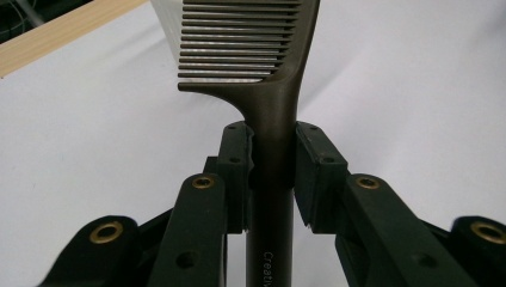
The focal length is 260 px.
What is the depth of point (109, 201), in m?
0.188
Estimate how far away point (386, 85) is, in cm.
24.0
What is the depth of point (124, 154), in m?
0.208
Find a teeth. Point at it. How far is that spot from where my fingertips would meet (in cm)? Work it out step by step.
Where the fingertips would meet: pixel (276, 148), depth ≈ 11.2 cm
Teeth: pixel (238, 32), depth ≈ 9.3 cm
Forward = object depth − fingertip depth = 9.3 − 11.2 = -1.9 cm
Right of the fingertips ≈ -1.5 cm
Down from the fingertips ≈ -4.2 cm
Distance = √(forward² + right² + down²) = √((-1.9)² + (-1.5)² + (-4.2)²) = 4.8 cm
